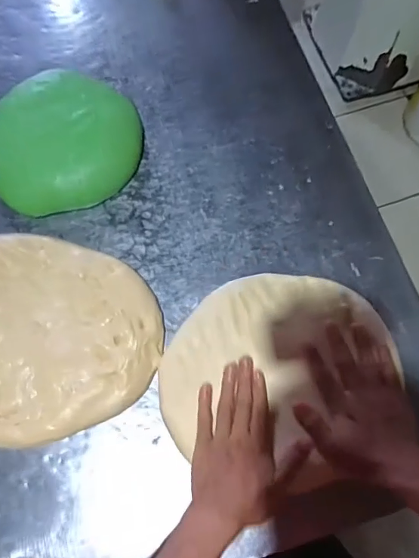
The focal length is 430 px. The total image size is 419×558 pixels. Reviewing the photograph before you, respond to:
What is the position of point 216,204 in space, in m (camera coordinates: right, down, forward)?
(0.009, -0.102, 0.620)

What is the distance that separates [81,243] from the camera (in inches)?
23.56

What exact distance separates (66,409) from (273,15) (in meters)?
0.694

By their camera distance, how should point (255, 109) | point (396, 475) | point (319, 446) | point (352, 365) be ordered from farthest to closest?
1. point (255, 109)
2. point (352, 365)
3. point (319, 446)
4. point (396, 475)

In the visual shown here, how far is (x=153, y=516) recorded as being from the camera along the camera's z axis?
0.476 metres

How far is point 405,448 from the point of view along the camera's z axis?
1.423ft

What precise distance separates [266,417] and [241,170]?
0.354m

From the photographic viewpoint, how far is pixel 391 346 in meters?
0.508

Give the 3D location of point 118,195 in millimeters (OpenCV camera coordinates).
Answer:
(-129, -115, 621)

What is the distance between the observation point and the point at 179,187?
0.627 metres

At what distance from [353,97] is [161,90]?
4.210 feet

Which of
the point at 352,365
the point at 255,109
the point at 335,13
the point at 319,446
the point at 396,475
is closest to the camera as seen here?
the point at 396,475

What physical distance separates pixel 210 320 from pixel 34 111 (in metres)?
0.372

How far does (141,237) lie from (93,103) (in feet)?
0.644

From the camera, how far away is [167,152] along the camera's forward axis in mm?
646

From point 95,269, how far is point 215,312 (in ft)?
0.544

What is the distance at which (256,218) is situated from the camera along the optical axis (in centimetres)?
61.3

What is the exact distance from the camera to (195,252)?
593 millimetres

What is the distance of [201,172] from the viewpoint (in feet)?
2.091

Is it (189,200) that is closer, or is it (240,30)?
(189,200)

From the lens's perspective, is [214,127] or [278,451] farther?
[214,127]

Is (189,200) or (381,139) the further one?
(381,139)

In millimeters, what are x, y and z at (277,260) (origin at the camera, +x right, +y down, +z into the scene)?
(93, -22, 594)
